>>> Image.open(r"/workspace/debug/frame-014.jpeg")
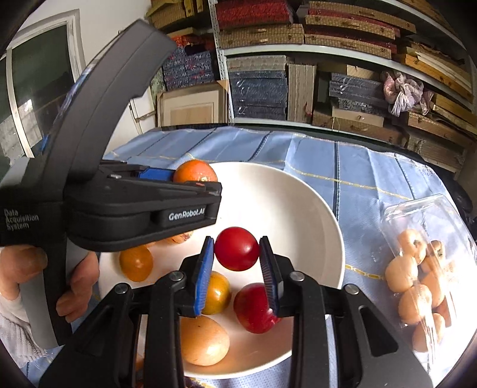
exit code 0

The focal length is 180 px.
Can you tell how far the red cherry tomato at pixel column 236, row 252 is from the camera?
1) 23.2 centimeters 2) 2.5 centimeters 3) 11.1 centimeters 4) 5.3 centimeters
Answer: 3)
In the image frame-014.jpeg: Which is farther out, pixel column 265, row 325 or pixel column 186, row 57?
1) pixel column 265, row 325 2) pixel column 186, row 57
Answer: 2)
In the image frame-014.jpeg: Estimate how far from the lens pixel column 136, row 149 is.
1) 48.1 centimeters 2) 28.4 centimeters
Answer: 1)
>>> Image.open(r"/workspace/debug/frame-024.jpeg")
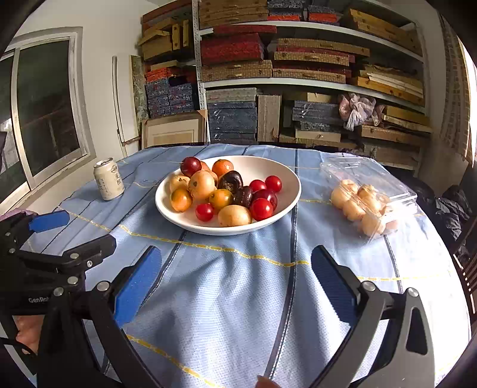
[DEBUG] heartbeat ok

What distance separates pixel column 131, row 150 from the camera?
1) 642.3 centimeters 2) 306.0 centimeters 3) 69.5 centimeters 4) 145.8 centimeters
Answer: 4)
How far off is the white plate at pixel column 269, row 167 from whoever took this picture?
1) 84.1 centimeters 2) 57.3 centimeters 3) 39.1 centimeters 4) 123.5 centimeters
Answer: 3)
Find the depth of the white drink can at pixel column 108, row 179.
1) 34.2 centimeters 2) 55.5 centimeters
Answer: 1)
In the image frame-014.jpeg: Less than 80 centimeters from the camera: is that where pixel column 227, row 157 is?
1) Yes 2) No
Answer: 1)
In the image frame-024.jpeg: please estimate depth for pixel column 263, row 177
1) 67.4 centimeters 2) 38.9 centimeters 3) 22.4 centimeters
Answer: 2)
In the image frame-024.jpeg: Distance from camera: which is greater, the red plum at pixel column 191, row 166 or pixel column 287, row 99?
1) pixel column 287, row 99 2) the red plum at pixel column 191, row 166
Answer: 1)
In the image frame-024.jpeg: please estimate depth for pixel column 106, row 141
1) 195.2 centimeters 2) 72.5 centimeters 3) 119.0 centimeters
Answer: 3)
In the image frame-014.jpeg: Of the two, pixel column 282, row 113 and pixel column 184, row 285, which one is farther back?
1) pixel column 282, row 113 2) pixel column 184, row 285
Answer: 1)
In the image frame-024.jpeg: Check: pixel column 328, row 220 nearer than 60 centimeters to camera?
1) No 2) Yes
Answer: 2)
